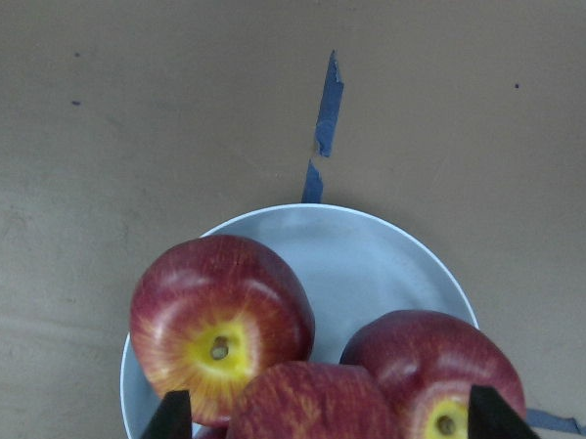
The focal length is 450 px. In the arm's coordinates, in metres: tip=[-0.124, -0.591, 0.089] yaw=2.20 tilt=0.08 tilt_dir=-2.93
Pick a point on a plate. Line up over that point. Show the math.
Plate: pixel (362, 268)
Where the gripper would land: (328, 401)
Offset right in the picture ~ 0.027 m
Offset up in the picture ~ 0.040 m
Picture right, in the arm's axes = (cos(yaw), sin(yaw)) = (cos(2.20), sin(2.20)) = (-0.589, 0.808)
Picture up, in the arm's axes = (-sin(yaw), cos(yaw)) = (-0.808, -0.589)
Move = offset right * picture right + offset up * picture up = 0.027 * (-0.589, 0.808) + 0.040 * (-0.808, -0.589) = (-0.048, -0.002) m
Goal = tip + move = (-0.124, -0.591) + (-0.048, -0.002) = (-0.172, -0.593) m
Distance to move = sqrt((-0.048)**2 + (-0.002)**2) = 0.048 m
Lined up to begin with (within 0.02 m)? 0.048 >= 0.02, so no
